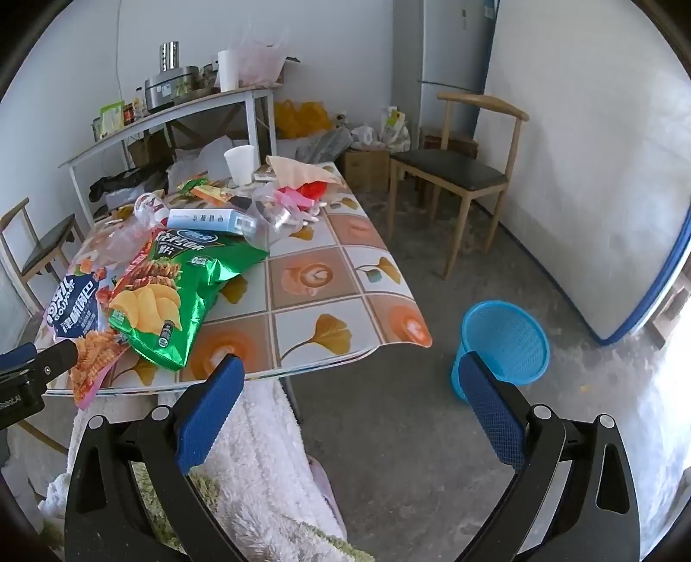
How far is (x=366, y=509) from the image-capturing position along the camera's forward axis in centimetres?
44.8

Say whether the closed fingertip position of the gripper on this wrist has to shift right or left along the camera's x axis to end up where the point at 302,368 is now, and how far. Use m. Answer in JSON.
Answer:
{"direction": "left", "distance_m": 0.044}

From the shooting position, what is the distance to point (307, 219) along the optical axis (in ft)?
1.291

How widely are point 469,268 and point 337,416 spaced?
2.688 ft

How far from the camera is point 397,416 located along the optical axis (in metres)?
0.629

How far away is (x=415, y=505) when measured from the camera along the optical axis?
449mm

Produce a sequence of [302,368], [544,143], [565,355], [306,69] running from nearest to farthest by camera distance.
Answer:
1. [302,368]
2. [565,355]
3. [544,143]
4. [306,69]

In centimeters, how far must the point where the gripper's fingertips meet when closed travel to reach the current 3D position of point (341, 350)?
10.4

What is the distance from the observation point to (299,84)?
164.5cm

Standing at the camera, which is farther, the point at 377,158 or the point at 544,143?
the point at 377,158

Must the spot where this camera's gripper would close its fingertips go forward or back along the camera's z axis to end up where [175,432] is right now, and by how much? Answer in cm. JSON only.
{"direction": "back", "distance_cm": 7.1}

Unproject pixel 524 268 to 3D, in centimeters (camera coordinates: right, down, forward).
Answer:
(83.1, -7.2, 108.7)

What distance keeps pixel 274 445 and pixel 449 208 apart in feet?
5.134

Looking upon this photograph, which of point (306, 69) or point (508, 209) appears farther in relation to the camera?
point (306, 69)

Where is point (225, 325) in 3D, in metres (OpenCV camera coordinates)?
(-0.129, 0.044, 0.247)

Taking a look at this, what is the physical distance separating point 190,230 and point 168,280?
13.3cm

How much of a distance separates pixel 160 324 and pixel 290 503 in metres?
0.207

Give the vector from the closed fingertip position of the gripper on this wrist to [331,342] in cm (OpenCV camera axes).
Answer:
(-2.0, 1.7, 10.6)

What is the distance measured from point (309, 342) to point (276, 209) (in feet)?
0.604

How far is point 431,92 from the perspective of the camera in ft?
4.431

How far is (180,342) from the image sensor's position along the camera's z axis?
0.630ft

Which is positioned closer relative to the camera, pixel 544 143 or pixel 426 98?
pixel 544 143

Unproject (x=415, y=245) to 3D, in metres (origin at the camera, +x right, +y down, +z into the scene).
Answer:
(0.290, -0.171, 1.182)

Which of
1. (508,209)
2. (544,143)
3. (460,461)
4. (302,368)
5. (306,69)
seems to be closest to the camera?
(302,368)

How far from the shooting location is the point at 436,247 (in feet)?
3.866

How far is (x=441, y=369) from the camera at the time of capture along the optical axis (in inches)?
28.68

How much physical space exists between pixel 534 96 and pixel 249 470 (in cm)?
168.3
